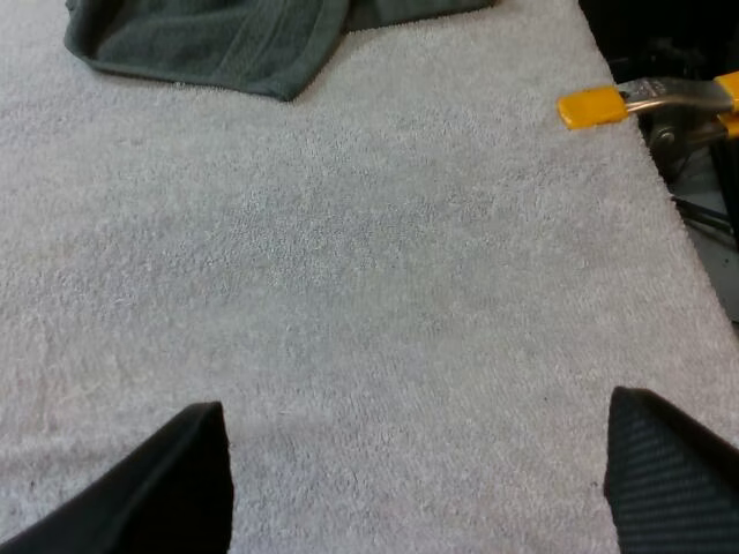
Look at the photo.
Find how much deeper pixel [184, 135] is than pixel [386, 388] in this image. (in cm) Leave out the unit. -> 13.2
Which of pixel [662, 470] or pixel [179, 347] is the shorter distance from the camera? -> pixel [662, 470]
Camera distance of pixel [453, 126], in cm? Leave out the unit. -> 40.8
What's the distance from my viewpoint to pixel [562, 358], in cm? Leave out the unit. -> 30.6
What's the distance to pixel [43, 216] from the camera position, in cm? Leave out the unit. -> 41.5
